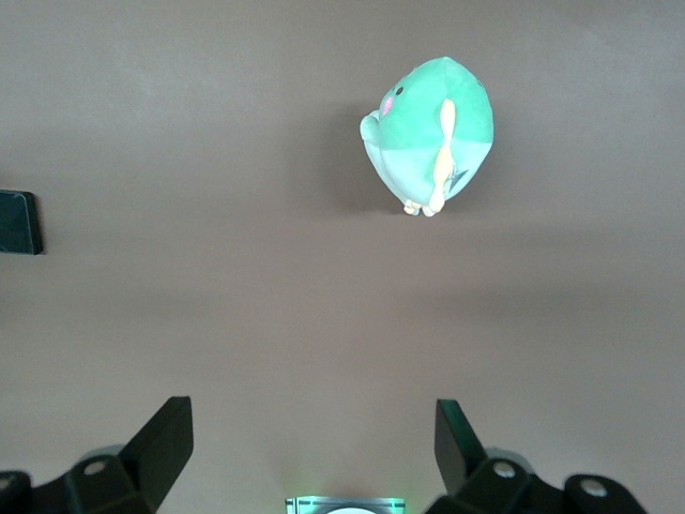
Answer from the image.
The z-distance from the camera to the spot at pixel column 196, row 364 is 61.1 centimetres.
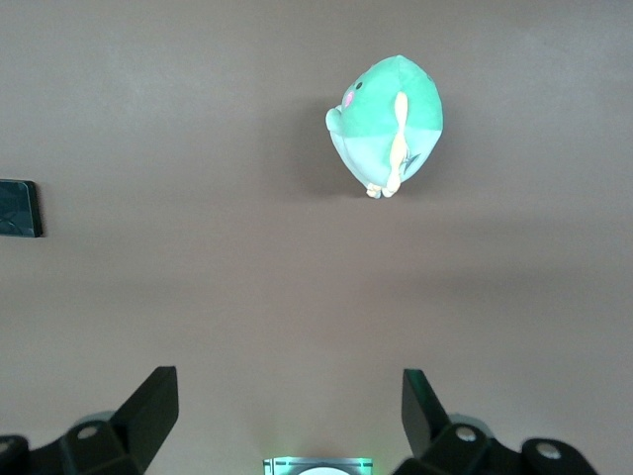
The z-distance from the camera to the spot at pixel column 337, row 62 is 51.1 centimetres.
